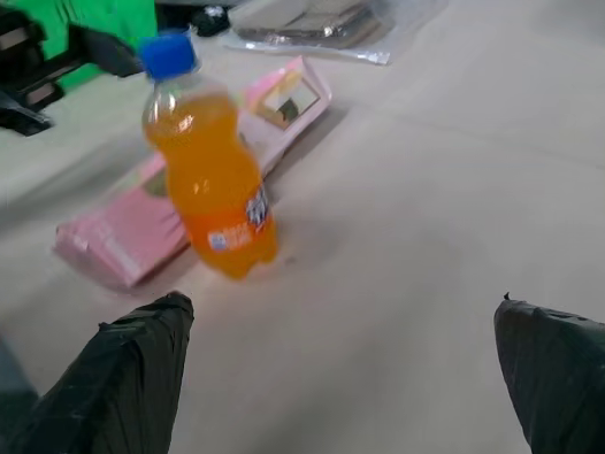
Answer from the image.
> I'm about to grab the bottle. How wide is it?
About 47 mm
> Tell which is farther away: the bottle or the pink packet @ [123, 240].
The pink packet
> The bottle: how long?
About 151 mm
